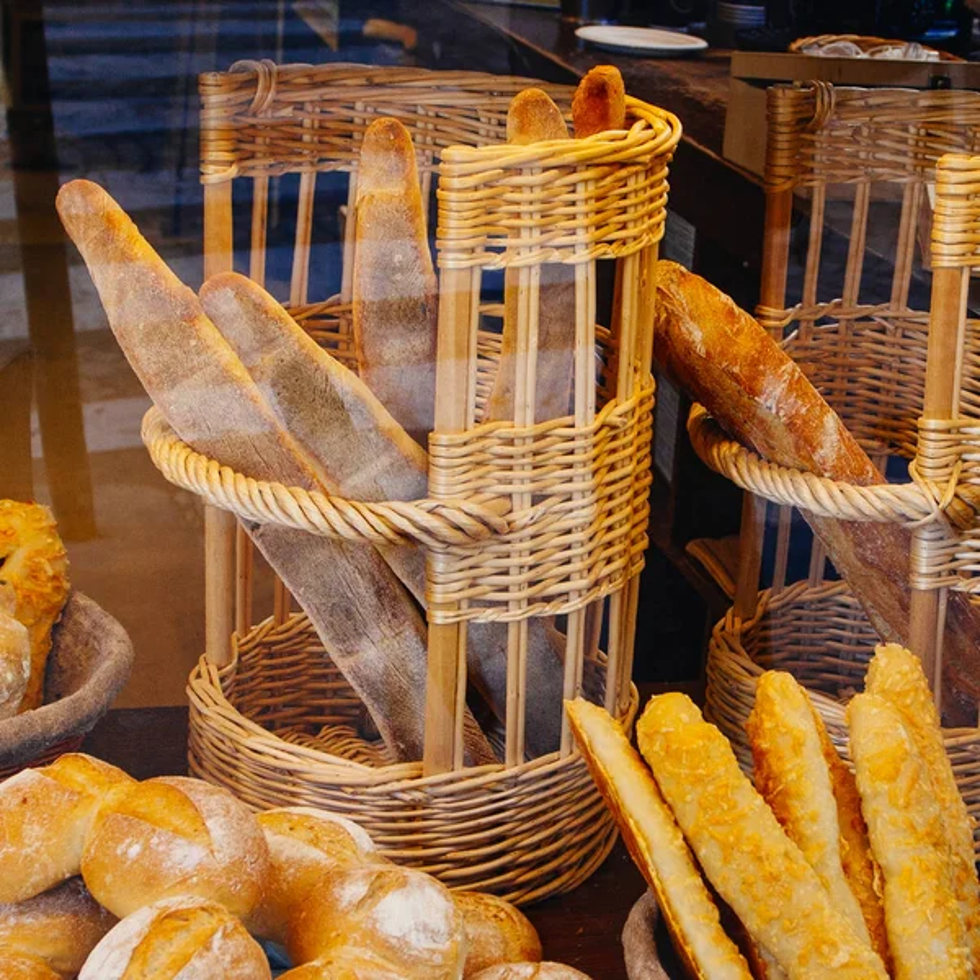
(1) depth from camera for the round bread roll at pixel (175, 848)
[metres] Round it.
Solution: Looks like 1.20 metres.
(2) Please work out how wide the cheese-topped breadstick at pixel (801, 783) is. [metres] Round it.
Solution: Roughly 0.04 metres.
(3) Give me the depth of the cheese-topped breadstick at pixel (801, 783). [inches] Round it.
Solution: The cheese-topped breadstick at pixel (801, 783) sits about 49 inches away.
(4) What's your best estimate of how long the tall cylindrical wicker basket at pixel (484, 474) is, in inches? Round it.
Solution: It's about 22 inches long.
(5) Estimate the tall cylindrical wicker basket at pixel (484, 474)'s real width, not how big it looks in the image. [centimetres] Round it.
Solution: I'd estimate 34 centimetres.
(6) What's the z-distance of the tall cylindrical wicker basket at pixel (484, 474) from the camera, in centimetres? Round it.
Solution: 135 centimetres from the camera.
